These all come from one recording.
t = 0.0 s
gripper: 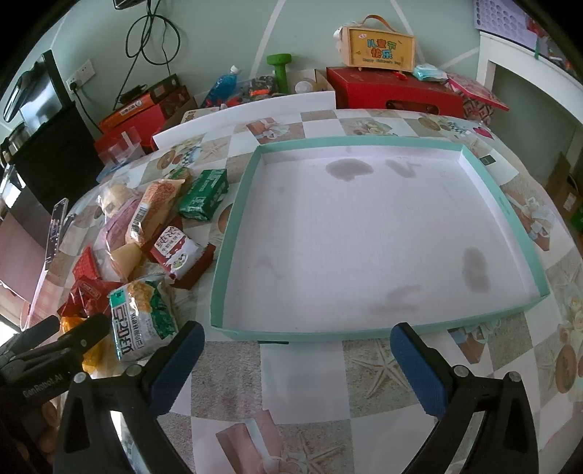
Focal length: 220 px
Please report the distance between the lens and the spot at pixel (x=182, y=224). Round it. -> 24 centimeters
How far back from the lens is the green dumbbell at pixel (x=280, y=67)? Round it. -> 47 centimeters
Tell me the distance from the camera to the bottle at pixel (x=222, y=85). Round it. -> 48 centimeters
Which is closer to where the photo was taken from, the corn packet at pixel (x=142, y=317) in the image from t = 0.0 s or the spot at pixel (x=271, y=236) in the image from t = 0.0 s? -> the corn packet at pixel (x=142, y=317) in the image from t = 0.0 s
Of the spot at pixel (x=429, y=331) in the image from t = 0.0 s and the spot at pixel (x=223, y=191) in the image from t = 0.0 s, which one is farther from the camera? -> the spot at pixel (x=223, y=191) in the image from t = 0.0 s
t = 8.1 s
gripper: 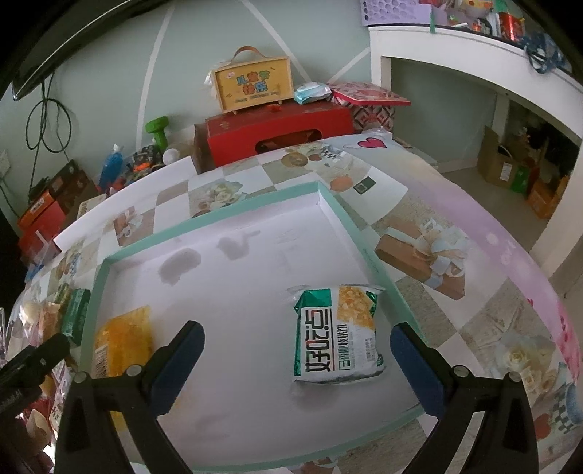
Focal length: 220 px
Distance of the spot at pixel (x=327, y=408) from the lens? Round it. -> 12 centimeters
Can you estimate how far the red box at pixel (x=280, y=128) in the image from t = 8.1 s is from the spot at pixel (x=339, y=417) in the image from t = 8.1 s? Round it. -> 48 centimeters
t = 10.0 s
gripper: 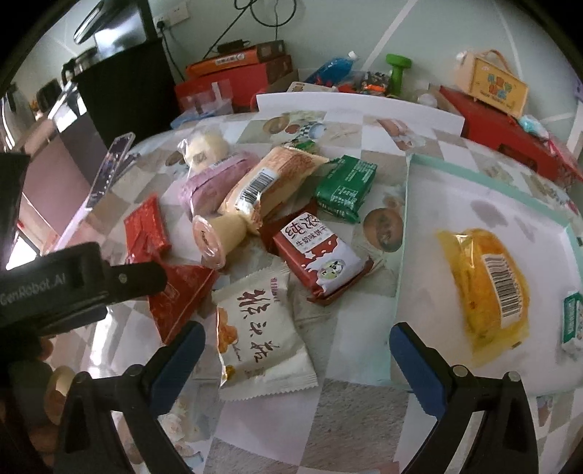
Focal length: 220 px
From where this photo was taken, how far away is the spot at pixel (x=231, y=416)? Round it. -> 12 centimeters
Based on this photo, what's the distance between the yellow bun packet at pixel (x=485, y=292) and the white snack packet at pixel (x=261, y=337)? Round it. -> 15 centimeters
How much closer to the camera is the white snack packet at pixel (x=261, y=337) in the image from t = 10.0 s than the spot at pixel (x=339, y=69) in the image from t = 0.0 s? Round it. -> 33 centimeters
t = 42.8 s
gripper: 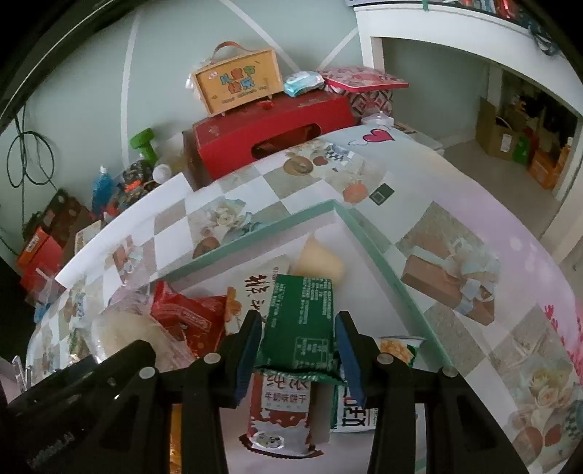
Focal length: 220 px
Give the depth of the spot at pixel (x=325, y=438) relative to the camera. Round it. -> 12 centimeters
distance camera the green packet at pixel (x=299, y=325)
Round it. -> 13 centimeters
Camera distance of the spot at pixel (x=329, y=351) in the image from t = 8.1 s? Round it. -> 12 centimeters
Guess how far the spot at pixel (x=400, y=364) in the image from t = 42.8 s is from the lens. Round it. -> 7 centimeters
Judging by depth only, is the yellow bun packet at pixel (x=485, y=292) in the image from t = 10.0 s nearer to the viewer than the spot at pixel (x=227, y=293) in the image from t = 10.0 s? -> yes
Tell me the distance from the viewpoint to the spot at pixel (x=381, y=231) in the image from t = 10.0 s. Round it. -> 19 centimeters
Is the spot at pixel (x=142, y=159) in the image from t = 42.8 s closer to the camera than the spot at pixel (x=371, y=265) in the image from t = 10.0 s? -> no
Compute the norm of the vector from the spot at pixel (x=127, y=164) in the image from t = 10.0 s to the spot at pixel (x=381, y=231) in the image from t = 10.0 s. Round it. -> 47 centimeters
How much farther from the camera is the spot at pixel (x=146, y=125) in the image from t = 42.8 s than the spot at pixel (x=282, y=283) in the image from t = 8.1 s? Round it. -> 24 centimeters
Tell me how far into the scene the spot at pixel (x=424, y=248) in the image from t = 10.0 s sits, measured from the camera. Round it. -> 17 centimeters
